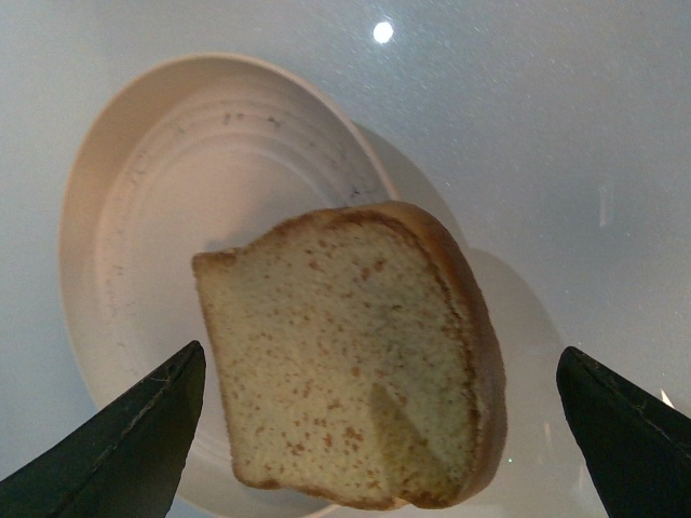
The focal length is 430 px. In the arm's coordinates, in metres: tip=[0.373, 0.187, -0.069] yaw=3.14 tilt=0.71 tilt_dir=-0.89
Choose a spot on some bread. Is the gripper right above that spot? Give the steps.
Bread: pixel (346, 378)
Spot straight below the gripper: (417, 342)
Offset right in the picture ~ -0.028 m
Offset up in the picture ~ -0.016 m
Picture right, in the arm's axes = (cos(yaw), sin(yaw)) = (cos(3.14), sin(3.14)) = (-1.000, 0.002)
Picture up, in the arm's axes = (-sin(yaw), cos(yaw)) = (-0.002, -1.000)
Move = offset right * picture right + offset up * picture up = -0.028 * (-1.000, 0.002) + (-0.016) * (-0.002, -1.000) = (0.028, 0.016) m
Target = tip + move = (0.373, 0.187) + (0.028, 0.016) = (0.401, 0.203) m
Length of the move = sqrt(0.028**2 + 0.016**2) = 0.032 m
Lined up (within 0.02 m)? 0.032 >= 0.02, so no
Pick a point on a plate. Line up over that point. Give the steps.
Plate: pixel (161, 216)
Spot straight below the gripper: (417, 342)
Offset right in the picture ~ -0.158 m
Offset up in the picture ~ 0.048 m
Picture right, in the arm's axes = (cos(yaw), sin(yaw)) = (cos(3.14), sin(3.14)) = (-1.000, 0.002)
Picture up, in the arm's axes = (-sin(yaw), cos(yaw)) = (-0.002, -1.000)
Move = offset right * picture right + offset up * picture up = -0.158 * (-1.000, 0.002) + 0.048 * (-0.002, -1.000) = (0.158, -0.048) m
Target = tip + move = (0.373, 0.187) + (0.158, -0.048) = (0.531, 0.139) m
Length of the move = sqrt(0.158**2 + (-0.048)**2) = 0.165 m
Lined up to begin with (within 0.02 m)? 0.165 >= 0.02, so no
